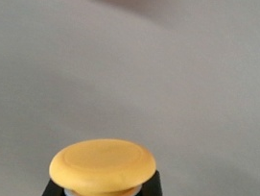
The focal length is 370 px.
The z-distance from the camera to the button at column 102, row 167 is 13 cm.
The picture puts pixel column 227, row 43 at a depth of 23 cm.
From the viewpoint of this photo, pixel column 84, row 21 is 24 cm away.
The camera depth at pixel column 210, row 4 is 23 cm.
